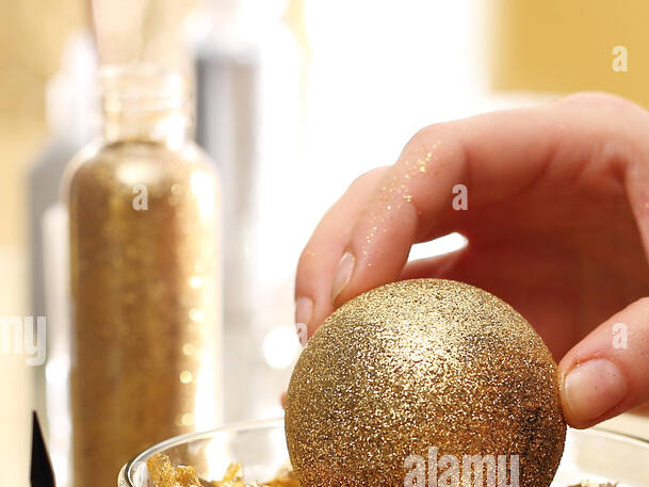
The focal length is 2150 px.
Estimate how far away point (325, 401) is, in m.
0.54
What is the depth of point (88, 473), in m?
0.70
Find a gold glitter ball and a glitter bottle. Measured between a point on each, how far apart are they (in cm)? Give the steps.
Gold glitter ball: at (425, 403), depth: about 52.5 cm
Glitter bottle: at (141, 287), depth: about 68.6 cm
Difference across the image: about 10.4 cm
Depth difference = 68.6 - 52.5 = 16.1 cm
Distance = sqrt(difference across the image^2 + depth difference^2) = sqrt(10.4^2 + 16.1^2) = 19.2 cm
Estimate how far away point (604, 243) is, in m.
0.72
